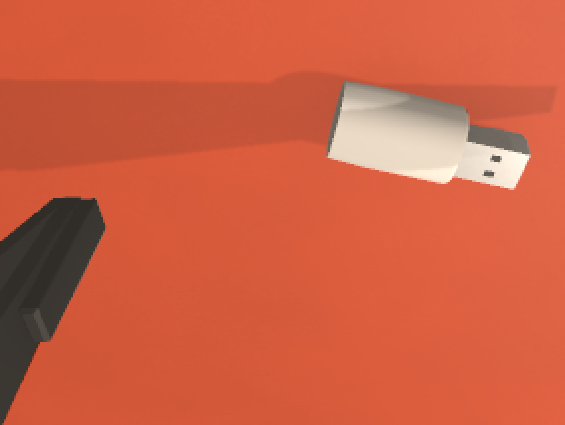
- what is distance of the plug at (421, 139) to the camera
Answer in cm. Round it.
- around 11 cm
- Who is nearer to the camera, the spot at (157, 295) or the spot at (512, 97)?
- the spot at (512, 97)
- If you measured straight from the spot at (157, 295) to the plug at (421, 139) with a ruler, what would you get? Answer in cm. Round it.
- around 8 cm
- what is distance between the spot at (514, 394) and the spot at (117, 91)
Answer in cm. Round it.
- around 12 cm
- How far from the camera would you say the spot at (117, 91) is? Answer in cm. Round it.
- around 12 cm
- Which one's further back, the spot at (123, 131) or the spot at (352, 99)?
- the spot at (123, 131)
- How far does the spot at (512, 97) sit from the spot at (352, 99)? Answer in cm. Round it.
- around 3 cm
- Depth estimate for the spot at (514, 394), please. Answer in cm. Round it.
- around 18 cm
